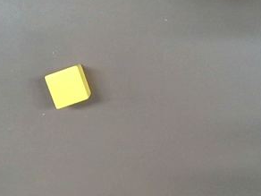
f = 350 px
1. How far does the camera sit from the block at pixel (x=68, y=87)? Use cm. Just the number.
47.5
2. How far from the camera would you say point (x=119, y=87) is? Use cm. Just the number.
52.5
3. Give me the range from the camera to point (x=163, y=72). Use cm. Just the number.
52.3
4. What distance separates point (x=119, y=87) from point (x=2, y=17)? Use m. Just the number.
0.201
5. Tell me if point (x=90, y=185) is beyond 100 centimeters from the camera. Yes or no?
No.
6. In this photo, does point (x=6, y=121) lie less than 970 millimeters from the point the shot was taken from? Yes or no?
Yes.
